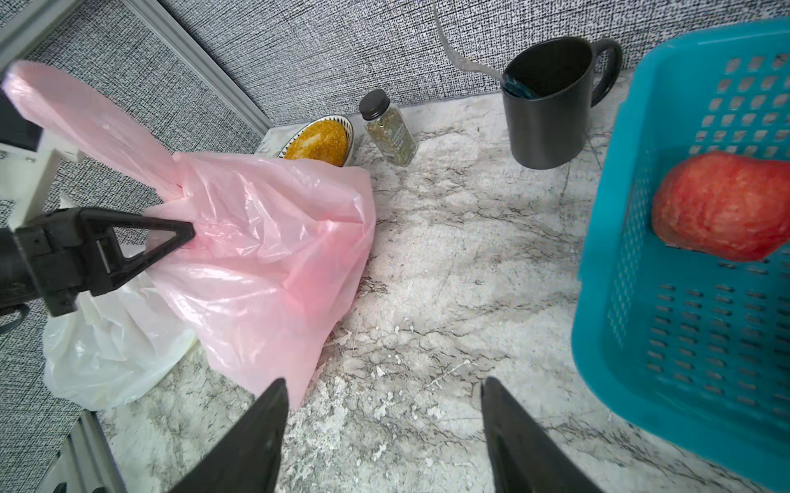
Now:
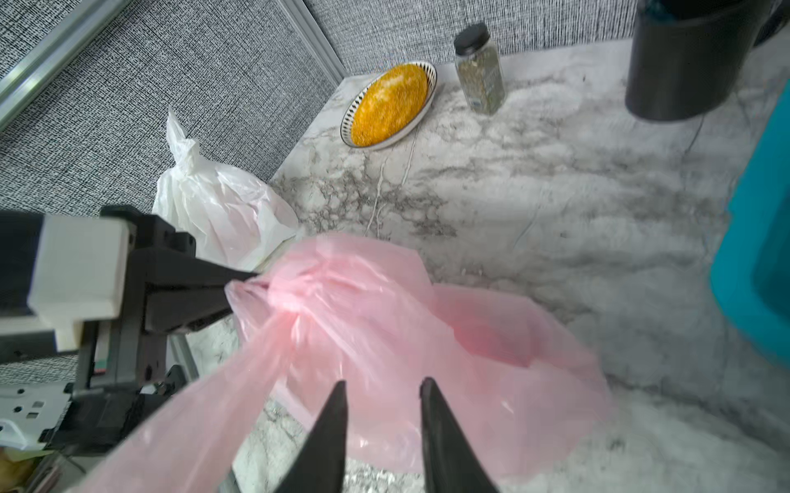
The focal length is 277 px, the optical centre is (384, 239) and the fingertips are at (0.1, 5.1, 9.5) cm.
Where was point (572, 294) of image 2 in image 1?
[490, 341]
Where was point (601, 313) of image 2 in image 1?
[516, 357]
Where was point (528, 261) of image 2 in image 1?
[451, 311]
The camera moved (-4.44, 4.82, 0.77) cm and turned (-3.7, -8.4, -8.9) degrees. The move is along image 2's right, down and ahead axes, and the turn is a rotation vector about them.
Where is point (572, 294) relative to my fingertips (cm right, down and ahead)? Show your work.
Same point in image 1: (490, 341)
Lens distortion: small
Without the rotation = (490, 341) rotated by (3.7, 8.4, 8.9) degrees = (519, 346)
Parallax in x = 519 - 572 = -53 px
Pixels from centre = 519 - 384 = 135 px
Depth = (focal length · move right - pixels from centre · move ahead) / parallax = (277 · (-4.44) - 135 · 0.77) / (-53) = (-1229.88 - 103.95) / (-53) = -1333.83 / (-53) = 25.2 cm
Right of the camera ≈ 17.2 cm
Down from the camera ≈ 4.8 cm
Offset = (right, down, depth) - fingertips = (17.2, 4.8, 25.2) - (0.1, 5.1, 9.5) = (17.1, -0.3, 15.7) cm
Between the fingers? no
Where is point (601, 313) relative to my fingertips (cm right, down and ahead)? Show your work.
Same point in image 1: (516, 357)
Lens distortion: small
Without the rotation = (516, 357) rotated by (3.7, 8.4, 8.9) degrees = (545, 368)
Parallax in x = 545 - 601 = -56 px
Pixels from centre = 545 - 384 = 161 px
Depth = (focal length · move right - pixels from centre · move ahead) / parallax = (277 · (-4.44) - 161 · 0.77) / (-56) = (-1229.88 - 123.97) / (-56) = -1353.85 / (-56) = 24.2 cm
Right of the camera ≈ 19.1 cm
Down from the camera ≈ 6.1 cm
Offset = (right, down, depth) - fingertips = (19.1, 6.1, 24.2) - (0.1, 5.1, 9.5) = (19.0, 1.0, 14.7) cm
Between the fingers? no
